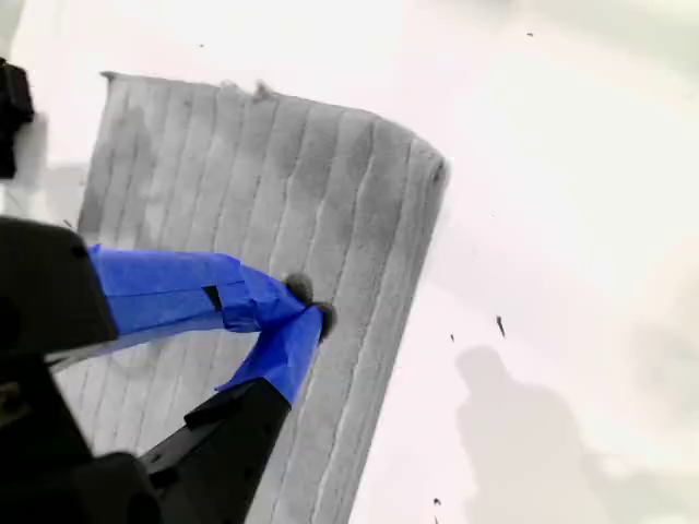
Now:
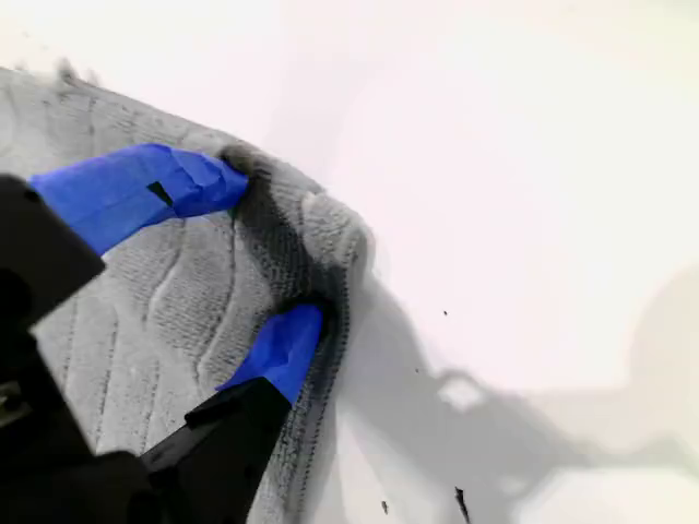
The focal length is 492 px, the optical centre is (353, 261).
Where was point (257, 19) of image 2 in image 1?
[383, 59]
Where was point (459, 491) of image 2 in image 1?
[499, 317]
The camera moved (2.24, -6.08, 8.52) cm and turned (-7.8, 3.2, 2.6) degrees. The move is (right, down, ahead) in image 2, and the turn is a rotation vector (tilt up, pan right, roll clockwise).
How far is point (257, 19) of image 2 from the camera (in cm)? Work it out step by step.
Match in image 1: (383, 59)
Lens distortion: small
Corrected for the turn = (383, 59) rotated by (7.8, -3.2, -2.6) degrees = (345, -25)
Parallax in x = 345 - 257 = 88 px
Pixels from centre = 345 - 353 = -8 px
Depth = (focal length * move right - pixels from centre * move ahead) / parallax = (492 * 2.24 - (-8) * 8.52) / 88 = (1102.08 - (-68.16)) / 88 = 1170.24 / 88 = 13.3 cm
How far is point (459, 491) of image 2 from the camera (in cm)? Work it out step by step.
Match in image 1: (499, 317)
Lens distortion: small
Corrected for the turn = (499, 317) rotated by (7.8, -3.2, -2.6) degrees = (470, 244)
Parallax in y = 244 - 491 = -247 px
Pixels from centre = 244 - 261 = -17 px
Depth = (focal length * move down - pixels from centre * move ahead) / parallax = (492 * (-6.08) - (-17) * 8.52) / (-247) = (-2991.36 - (-144.84)) / (-247) = -2846.52 / (-247) = 11.5 cm
